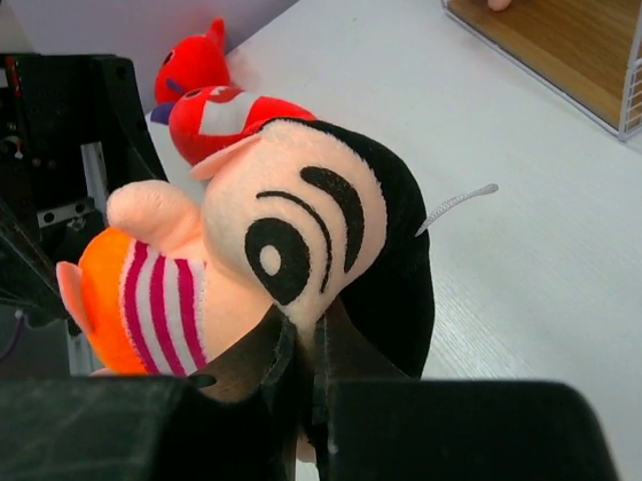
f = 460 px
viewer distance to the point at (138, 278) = 17 cm.
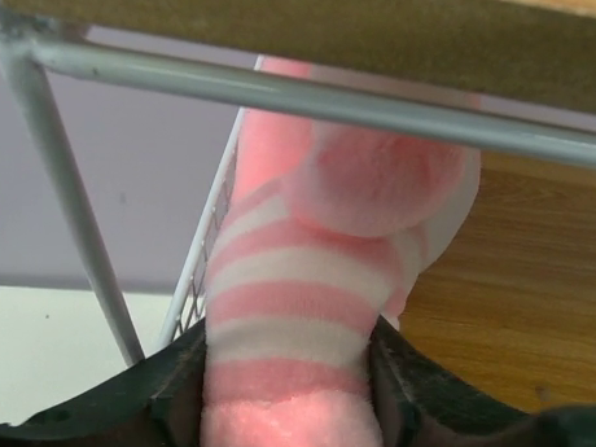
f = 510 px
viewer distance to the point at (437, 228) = 13 cm.
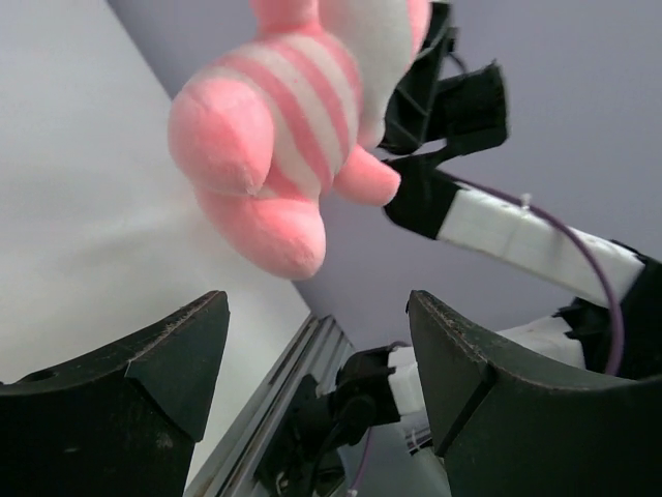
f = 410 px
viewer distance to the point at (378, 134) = 23 cm.
